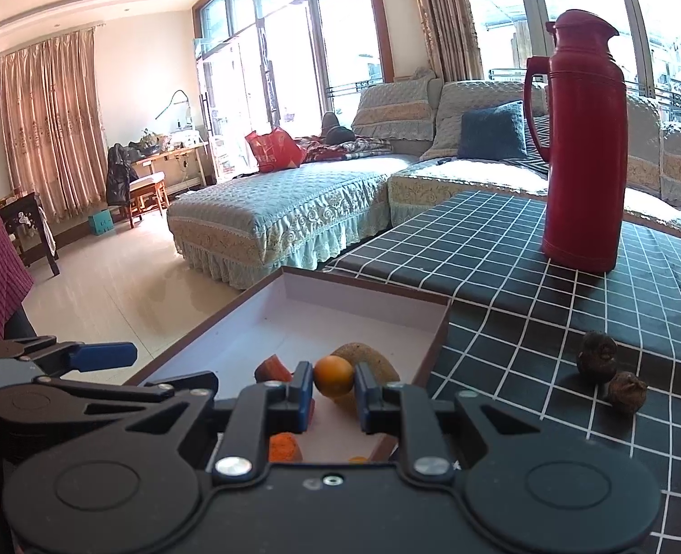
Verify: the spot at pixel x=571, y=283 has smaller depth from the camera than the spot at pixel x=73, y=256. Yes
Distance from the spot at pixel x=234, y=85 to the spot at pixel x=73, y=256? 283 cm
Okay, the spot at pixel x=394, y=139 versus the spot at pixel x=160, y=141: which one's closer to the camera? The spot at pixel x=394, y=139
The spot at pixel x=399, y=82 — depth? 215 cm
How much further away from here is the spot at pixel x=234, y=85 than the spot at pixel x=393, y=128? 156 cm
